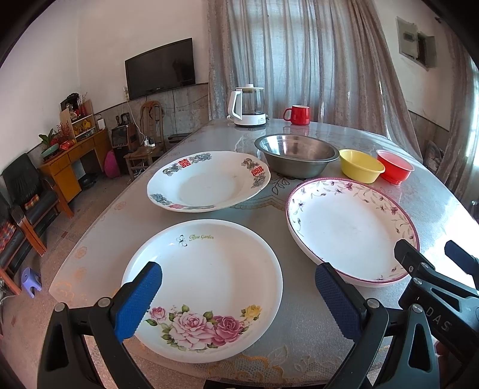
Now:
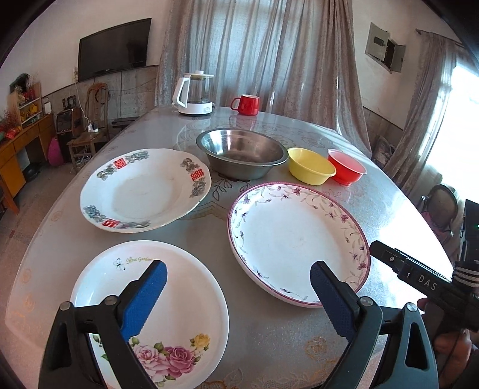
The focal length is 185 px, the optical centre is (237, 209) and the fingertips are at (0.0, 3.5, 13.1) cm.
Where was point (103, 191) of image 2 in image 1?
[169, 184]
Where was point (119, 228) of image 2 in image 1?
[185, 209]
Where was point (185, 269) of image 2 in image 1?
[246, 245]
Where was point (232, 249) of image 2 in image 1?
[291, 231]
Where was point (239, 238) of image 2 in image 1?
[296, 223]
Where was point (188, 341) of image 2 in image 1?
[239, 312]
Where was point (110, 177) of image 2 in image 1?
[175, 174]
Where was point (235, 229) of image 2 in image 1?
[293, 215]
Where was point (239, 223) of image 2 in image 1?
[297, 211]
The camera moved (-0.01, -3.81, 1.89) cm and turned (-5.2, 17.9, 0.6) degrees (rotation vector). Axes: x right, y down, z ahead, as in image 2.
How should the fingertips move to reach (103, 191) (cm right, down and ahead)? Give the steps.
In image 1: (169, 184)
Lens distortion: too large to triangulate
Estimated depth ≈ 22.4 cm
Right of the camera ≈ -20.3 cm
Down from the camera ≈ -2.8 cm
From the fingertips = (right, down, depth) − fingertips = (-20.3, -2.8, 22.4) − (0.0, 3.5, 13.1) = (-20.3, -6.3, 9.3) cm
Between the fingers? no
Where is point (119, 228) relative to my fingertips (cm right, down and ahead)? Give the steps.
In image 1: (185, 209)
Lens distortion: too large to triangulate
Estimated depth ≈ 16.7 cm
Right of the camera ≈ -12.7 cm
Down from the camera ≈ 2.1 cm
From the fingertips = (right, down, depth) − fingertips = (-12.7, 2.1, 16.7) − (0.0, 3.5, 13.1) = (-12.7, -1.4, 3.6) cm
Between the fingers? no
